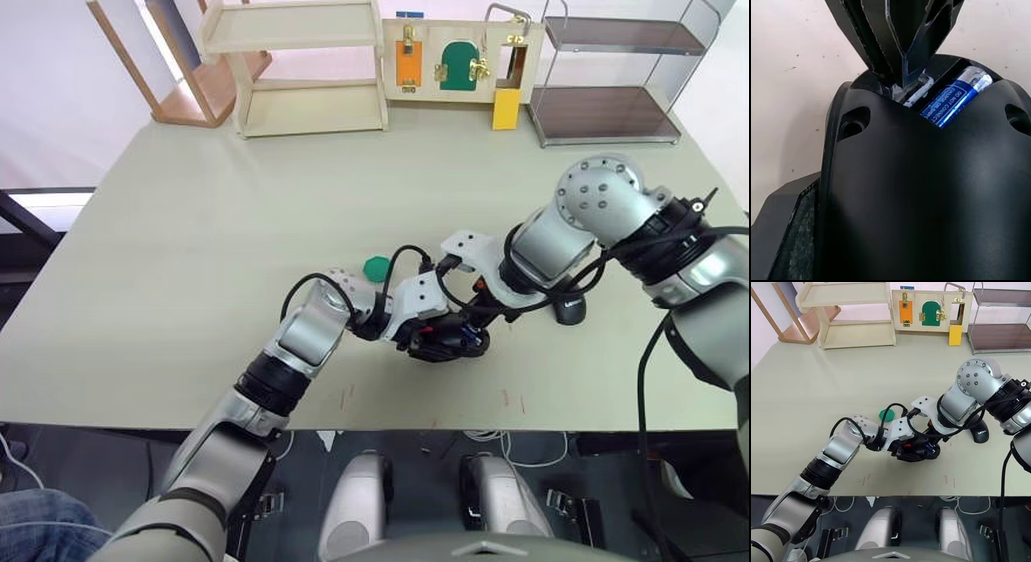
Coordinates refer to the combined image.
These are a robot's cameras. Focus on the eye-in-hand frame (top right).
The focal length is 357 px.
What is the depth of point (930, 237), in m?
0.076
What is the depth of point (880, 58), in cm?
9.3
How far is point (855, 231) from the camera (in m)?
0.077
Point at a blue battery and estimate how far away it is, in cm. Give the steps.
Location: (950, 98)
Edges: (930, 119), (984, 70)
Apparent span = √((984 − 930)² + (119 − 70)²) = 73 px
Physical span ≈ 2.1 cm
Depth = focal length × physical span ÷ apparent span = 357 × 2.1 ÷ 73 = 10.3 cm
